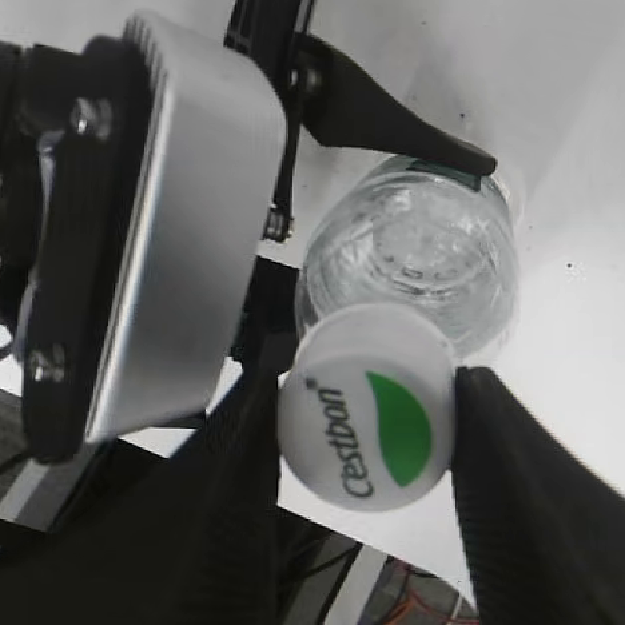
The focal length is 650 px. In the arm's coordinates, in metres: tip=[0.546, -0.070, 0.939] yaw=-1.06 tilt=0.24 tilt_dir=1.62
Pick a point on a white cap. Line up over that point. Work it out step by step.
White cap: at (366, 429)
Spot straight below the gripper: (369, 417)
Gap right in the picture ~ 0.002 m
Gap up in the picture ~ 0.006 m
Picture right, in the arm's axes = (cos(yaw), sin(yaw)) = (cos(-1.06), sin(-1.06)) = (0.489, -0.872)
Picture up, in the arm's axes = (-sin(yaw), cos(yaw)) = (0.872, 0.489)
Move = gap right * picture right + gap up * picture up = 0.002 * (0.489, -0.872) + 0.006 * (0.872, 0.489) = (0.006, 0.001) m
Target = tip + move = (0.546, -0.070) + (0.006, 0.001) = (0.552, -0.069) m
Distance to move = sqrt(0.006**2 + 0.001**2) = 0.006 m
Lined up already (within 0.02 m)? 0.006 < 0.02, so yes
